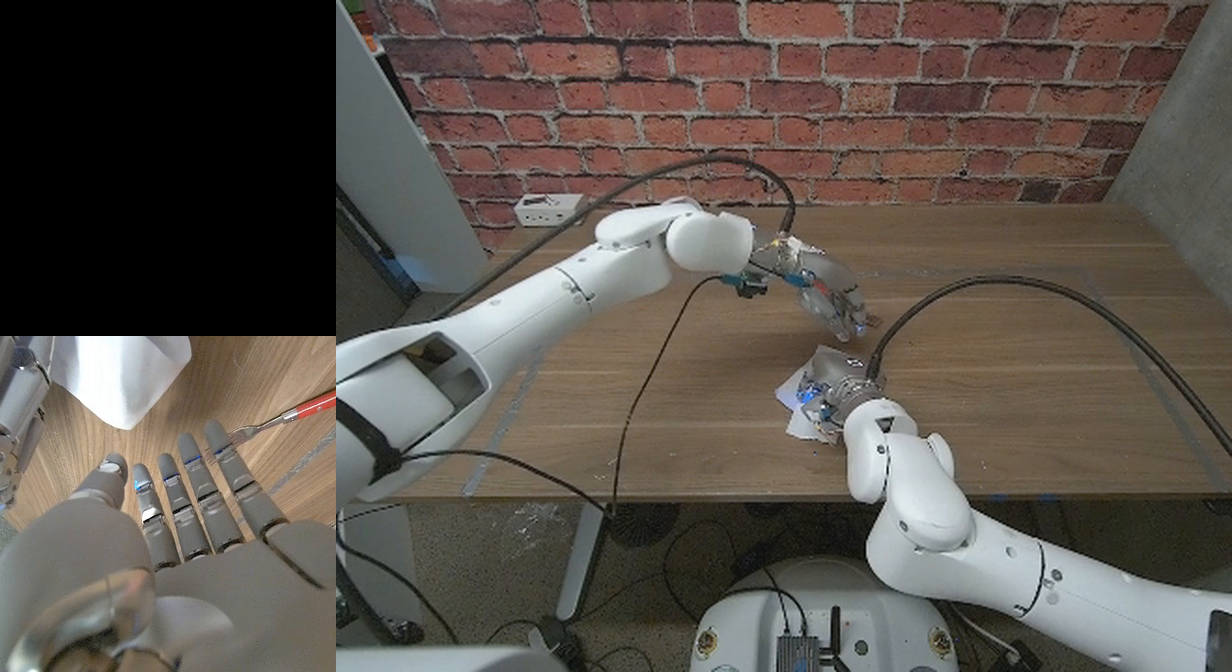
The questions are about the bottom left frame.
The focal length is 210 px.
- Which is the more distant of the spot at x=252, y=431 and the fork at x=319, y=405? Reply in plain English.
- The spot at x=252, y=431, by depth.
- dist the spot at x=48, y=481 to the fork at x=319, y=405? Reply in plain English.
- Around 13.8 inches.
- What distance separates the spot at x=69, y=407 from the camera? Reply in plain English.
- Maybe 8.4 inches.
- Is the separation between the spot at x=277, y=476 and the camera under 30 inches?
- Yes.
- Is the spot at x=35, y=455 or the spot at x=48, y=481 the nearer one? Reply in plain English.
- The spot at x=35, y=455, it seems.
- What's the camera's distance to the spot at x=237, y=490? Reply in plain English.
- Approximately 4.3 inches.
